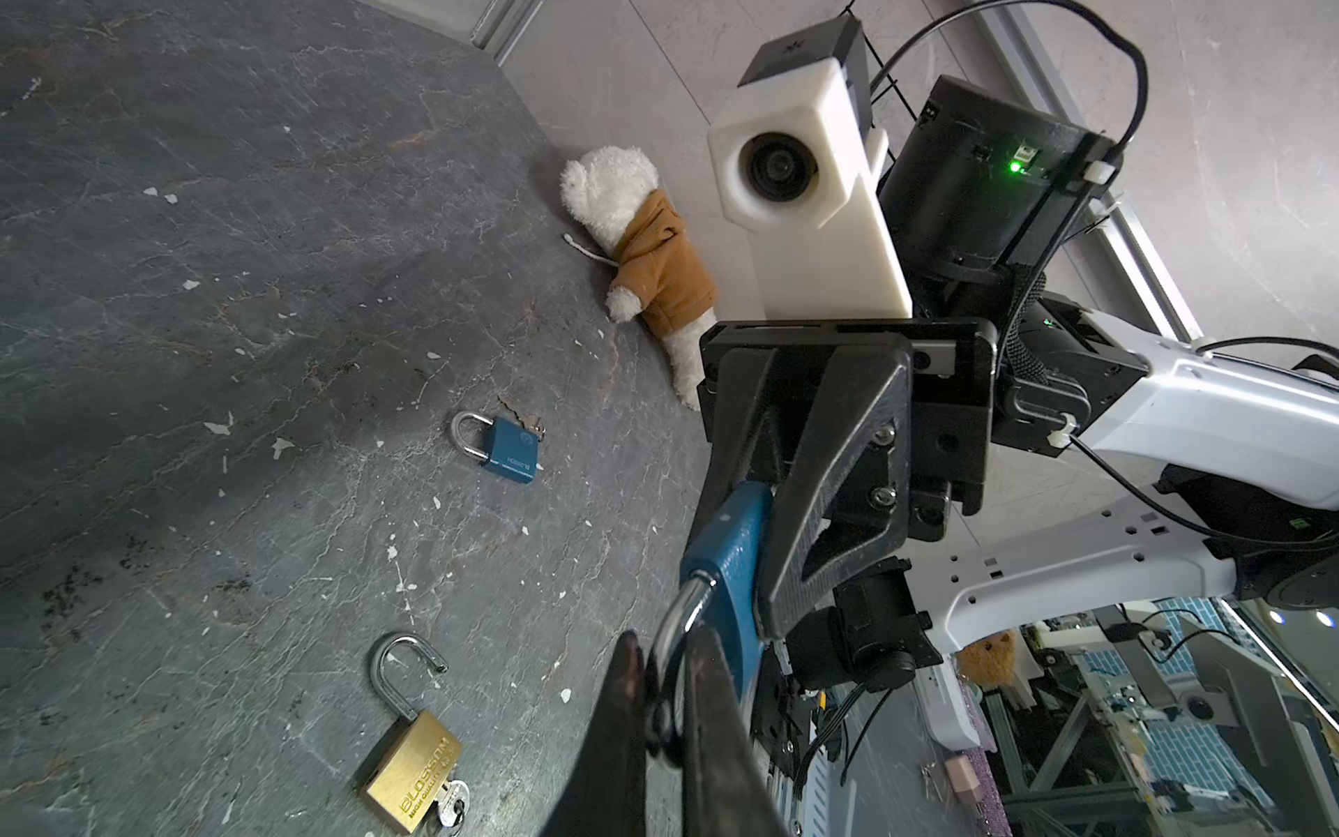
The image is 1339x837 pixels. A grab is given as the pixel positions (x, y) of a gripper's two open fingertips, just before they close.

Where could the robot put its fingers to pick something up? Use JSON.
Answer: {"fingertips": [[492, 496], [515, 416]]}

